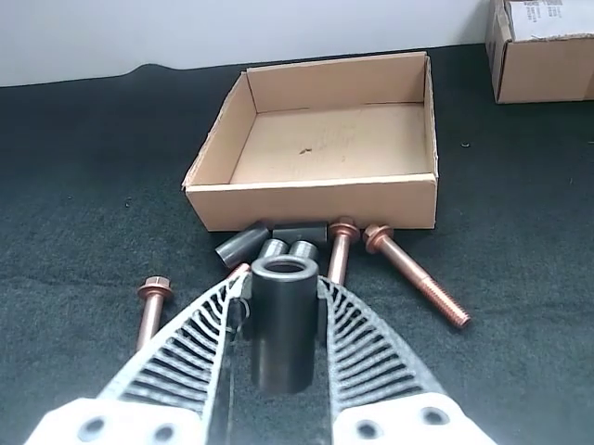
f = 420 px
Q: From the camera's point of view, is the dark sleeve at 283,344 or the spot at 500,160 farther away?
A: The spot at 500,160
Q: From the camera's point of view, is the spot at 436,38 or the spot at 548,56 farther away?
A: The spot at 436,38
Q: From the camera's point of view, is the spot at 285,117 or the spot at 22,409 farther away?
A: The spot at 285,117
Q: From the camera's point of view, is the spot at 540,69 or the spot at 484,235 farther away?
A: The spot at 540,69
